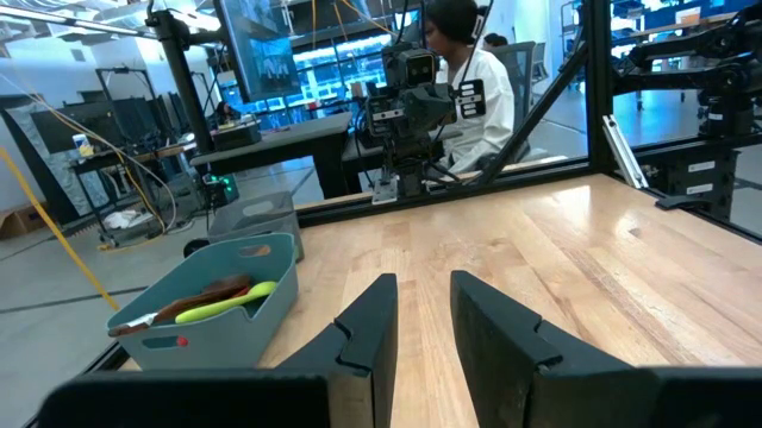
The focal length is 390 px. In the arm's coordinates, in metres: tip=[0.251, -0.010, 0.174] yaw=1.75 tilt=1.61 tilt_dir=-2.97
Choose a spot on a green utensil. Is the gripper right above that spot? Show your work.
Green utensil: pixel (203, 314)
Spot straight below the gripper: below the image
Offset right in the image ≈ -0.211 m
Offset up in the image ≈ 0.222 m
Image right, in the arm's axes = (cos(yaw), sin(yaw)) = (cos(1.75), sin(1.75)) = (-0.178, 0.984)
Image up, in the arm's axes = (-sin(yaw), cos(yaw)) = (-0.984, -0.178)
Move = offset right × image right + offset up × image up = -0.211 × (-0.178, 0.984) + 0.222 × (-0.984, -0.178) = (-0.181, -0.247) m
New position = tip + move = (0.251, -0.010) + (-0.181, -0.247) = (0.070, -0.257) m
Length of the move = √((-0.181)² + (-0.247)²) = 0.306 m
Lined up (within 0.02 m)? 0.306 ≥ 0.02, so no
